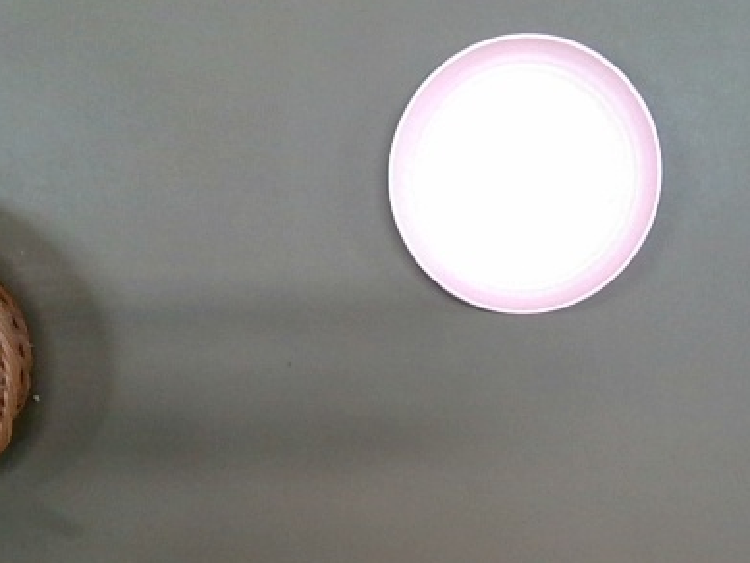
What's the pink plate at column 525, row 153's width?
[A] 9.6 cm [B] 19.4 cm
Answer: B
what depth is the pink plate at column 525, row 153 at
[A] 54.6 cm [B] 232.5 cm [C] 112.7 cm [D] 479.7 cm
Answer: A
